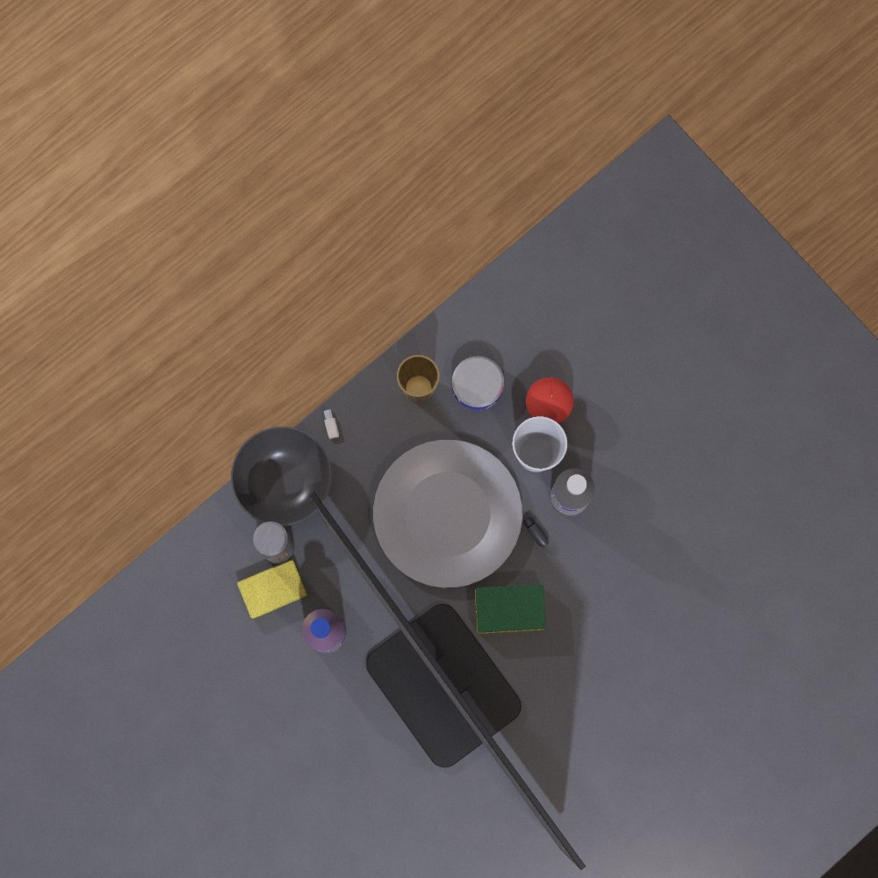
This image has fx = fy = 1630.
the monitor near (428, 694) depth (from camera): 8.5 feet
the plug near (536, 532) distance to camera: 8.6 feet
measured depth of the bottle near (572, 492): 8.2 feet
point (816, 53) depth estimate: 12.3 feet
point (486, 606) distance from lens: 8.5 feet
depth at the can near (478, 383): 8.7 feet
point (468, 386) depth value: 8.7 feet
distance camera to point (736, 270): 8.9 feet
